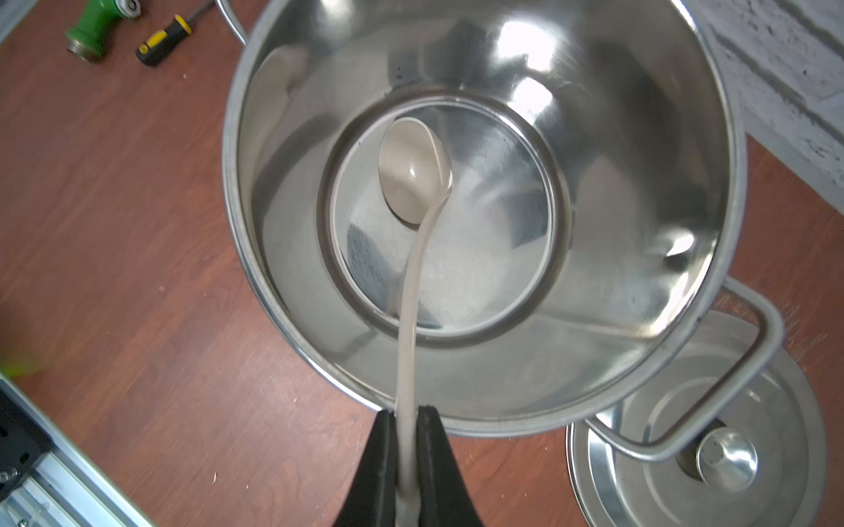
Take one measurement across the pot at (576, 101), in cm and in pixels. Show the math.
True size ≈ 24.6 cm
Edges: (231, 230), (739, 230)
Size in the image = 739 - 231 = 508 px
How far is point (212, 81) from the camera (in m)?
0.319
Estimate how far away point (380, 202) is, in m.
0.307
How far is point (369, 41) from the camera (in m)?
0.225
